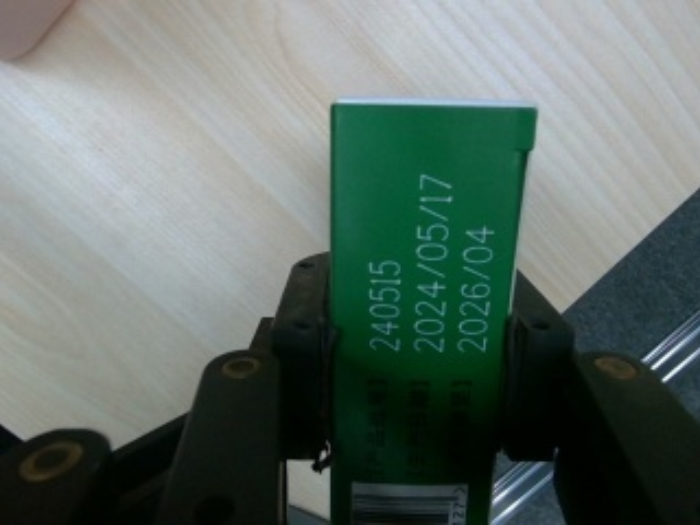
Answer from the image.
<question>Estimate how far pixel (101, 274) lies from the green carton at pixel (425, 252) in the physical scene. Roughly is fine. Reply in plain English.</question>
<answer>I get 21 cm.</answer>
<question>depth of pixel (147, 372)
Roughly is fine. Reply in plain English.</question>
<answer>25 cm.</answer>
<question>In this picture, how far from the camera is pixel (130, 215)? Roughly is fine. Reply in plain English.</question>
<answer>I'd estimate 23 cm.</answer>
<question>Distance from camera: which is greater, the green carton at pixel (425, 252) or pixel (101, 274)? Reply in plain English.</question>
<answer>It would be pixel (101, 274).</answer>
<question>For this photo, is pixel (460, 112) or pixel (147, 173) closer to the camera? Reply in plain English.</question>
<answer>Pixel (460, 112) is the nearer one.</answer>
